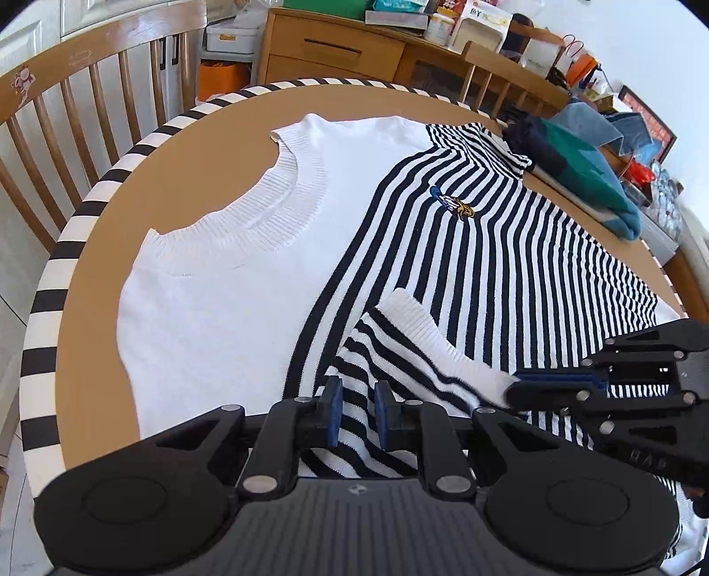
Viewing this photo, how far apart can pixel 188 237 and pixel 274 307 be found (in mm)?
80

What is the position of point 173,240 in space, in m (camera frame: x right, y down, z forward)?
(-0.122, -0.044, 0.194)

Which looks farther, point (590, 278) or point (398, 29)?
point (398, 29)

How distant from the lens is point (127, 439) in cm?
12.6

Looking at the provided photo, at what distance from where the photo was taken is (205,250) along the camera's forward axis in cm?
19.7

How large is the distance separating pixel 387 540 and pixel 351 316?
0.158 meters

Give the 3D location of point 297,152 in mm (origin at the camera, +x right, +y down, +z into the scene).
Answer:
(-56, -143, 283)

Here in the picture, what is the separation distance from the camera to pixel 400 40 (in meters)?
0.691

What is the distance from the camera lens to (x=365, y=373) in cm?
17.8

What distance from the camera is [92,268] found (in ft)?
0.546

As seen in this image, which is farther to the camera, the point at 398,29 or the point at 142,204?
the point at 398,29

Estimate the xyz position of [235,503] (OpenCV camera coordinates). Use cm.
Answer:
(-2.4, 3.8, 5.3)

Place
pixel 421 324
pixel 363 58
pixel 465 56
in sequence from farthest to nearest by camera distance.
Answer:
1. pixel 363 58
2. pixel 465 56
3. pixel 421 324

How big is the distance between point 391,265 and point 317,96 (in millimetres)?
300

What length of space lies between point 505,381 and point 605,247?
362mm

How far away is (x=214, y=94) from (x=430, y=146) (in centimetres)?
95.1

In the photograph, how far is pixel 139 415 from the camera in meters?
0.133

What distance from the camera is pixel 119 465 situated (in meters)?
0.054

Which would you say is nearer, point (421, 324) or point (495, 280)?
point (421, 324)

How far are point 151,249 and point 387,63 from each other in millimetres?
899

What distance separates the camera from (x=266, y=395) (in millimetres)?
160

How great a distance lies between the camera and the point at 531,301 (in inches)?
10.13

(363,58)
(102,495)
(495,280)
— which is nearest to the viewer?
(102,495)
